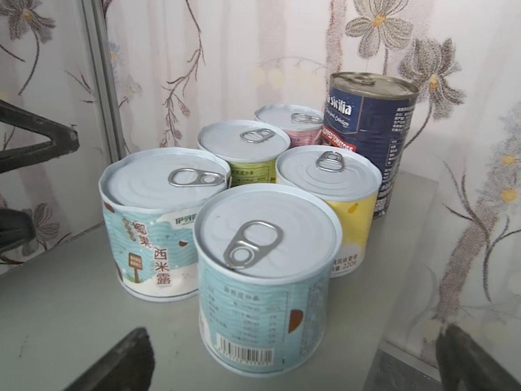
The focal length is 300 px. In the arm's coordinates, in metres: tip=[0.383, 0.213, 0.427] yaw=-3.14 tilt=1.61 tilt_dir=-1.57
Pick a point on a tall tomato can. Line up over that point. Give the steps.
Tall tomato can: at (371, 101)
Where the gripper would land: below the picture
Error right in the picture ≈ 0.055 m
Error up in the picture ≈ 0.159 m
Picture right, in the arm's axes = (cos(yaw), sin(yaw)) = (cos(-3.14), sin(-3.14)) = (-1.000, -0.002)
Picture up, in the arm's axes = (-sin(yaw), cos(yaw)) = (0.002, -1.000)
Move = error right × picture right + error up × picture up = 0.055 × (-1.000, -0.002) + 0.159 × (0.002, -1.000) = (-0.055, -0.159) m
New position = tip + move = (0.383, 0.213) + (-0.055, -0.159) = (0.328, 0.054) m
Distance to move = √((-0.055)² + (-0.159)²) = 0.168 m
Lined up to begin with (within 0.02 m)? 0.168 ≥ 0.02, so no
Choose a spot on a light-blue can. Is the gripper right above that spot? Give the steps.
Light-blue can: at (266, 231)
Where the gripper would land: below the picture
Error right in the picture ≈ -0.012 m
Error up in the picture ≈ 0.063 m
Picture right, in the arm's axes = (cos(yaw), sin(yaw)) = (cos(-3.14), sin(-3.14)) = (-1.000, -0.002)
Picture up, in the arm's axes = (-sin(yaw), cos(yaw)) = (0.002, -1.000)
Move = error right × picture right + error up × picture up = -0.012 × (-1.000, -0.002) + 0.063 × (0.002, -1.000) = (0.012, -0.063) m
New position = tip + move = (0.383, 0.213) + (0.012, -0.063) = (0.395, 0.150) m
Distance to move = √(0.012² + (-0.063)²) = 0.064 m
Lined up (within 0.02 m)? 0.064 ≥ 0.02, so no
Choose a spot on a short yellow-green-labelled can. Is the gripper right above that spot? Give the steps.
Short yellow-green-labelled can: at (338, 175)
Where the gripper would land: below the picture
Error right in the picture ≈ 0.033 m
Error up in the picture ≈ 0.130 m
Picture right, in the arm's axes = (cos(yaw), sin(yaw)) = (cos(-3.14), sin(-3.14)) = (-1.000, -0.002)
Picture up, in the arm's axes = (-sin(yaw), cos(yaw)) = (0.002, -1.000)
Move = error right × picture right + error up × picture up = 0.033 × (-1.000, -0.002) + 0.130 × (0.002, -1.000) = (-0.033, -0.130) m
New position = tip + move = (0.383, 0.213) + (-0.033, -0.130) = (0.350, 0.083) m
Distance to move = √((-0.033)² + (-0.130)²) = 0.134 m
Lined up (within 0.02 m)? 0.134 ≥ 0.02, so no
